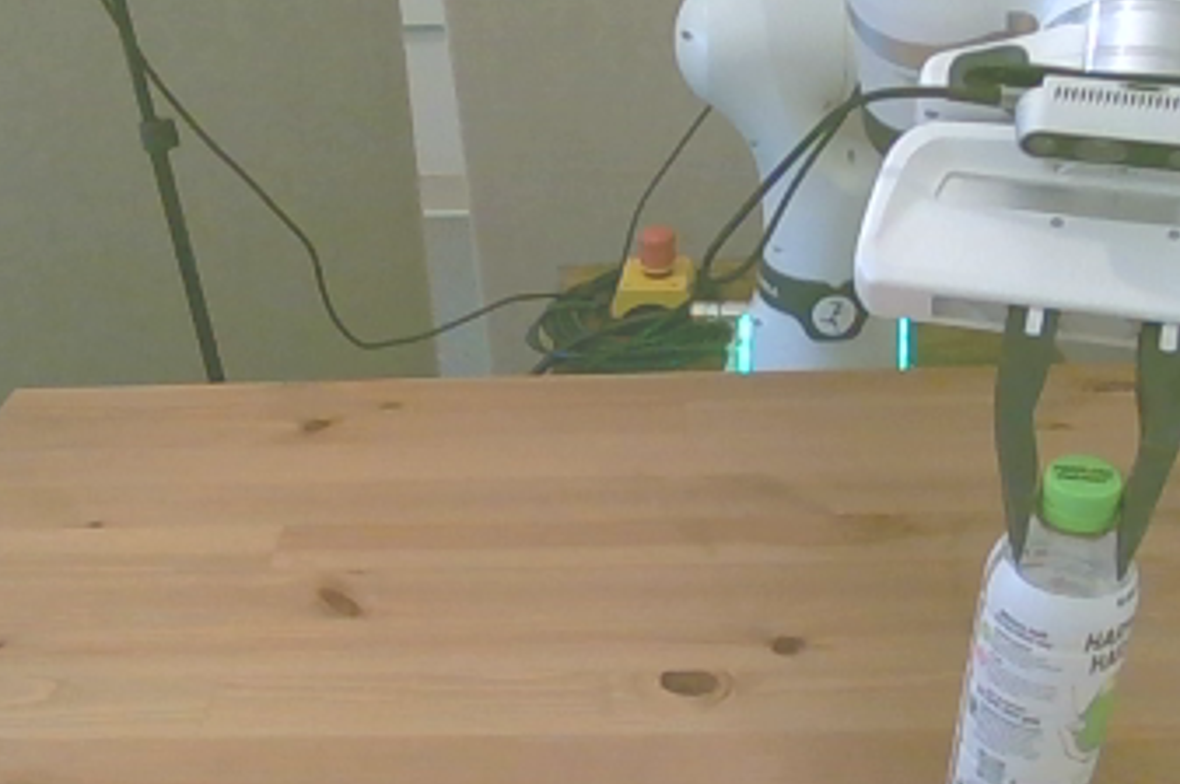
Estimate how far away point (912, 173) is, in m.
0.563
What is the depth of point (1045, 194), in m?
0.555
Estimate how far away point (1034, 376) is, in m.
0.536
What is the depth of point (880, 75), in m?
0.644
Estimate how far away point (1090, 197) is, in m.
0.551
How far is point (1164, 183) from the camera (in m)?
0.544
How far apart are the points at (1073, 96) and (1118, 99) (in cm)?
1.8
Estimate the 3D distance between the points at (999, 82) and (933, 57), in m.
0.065
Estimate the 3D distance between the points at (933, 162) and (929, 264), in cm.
4.6
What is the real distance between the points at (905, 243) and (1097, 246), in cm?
7.4
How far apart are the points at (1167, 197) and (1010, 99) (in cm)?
7.3
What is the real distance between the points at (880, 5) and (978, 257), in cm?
13.0
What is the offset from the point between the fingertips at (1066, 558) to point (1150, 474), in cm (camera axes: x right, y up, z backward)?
2.9, 3.2, 0.7
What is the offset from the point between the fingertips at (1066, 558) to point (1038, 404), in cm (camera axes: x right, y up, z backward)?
-0.7, 5.9, -1.0
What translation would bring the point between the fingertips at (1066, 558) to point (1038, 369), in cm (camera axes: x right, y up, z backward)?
-0.6, 7.3, -1.5
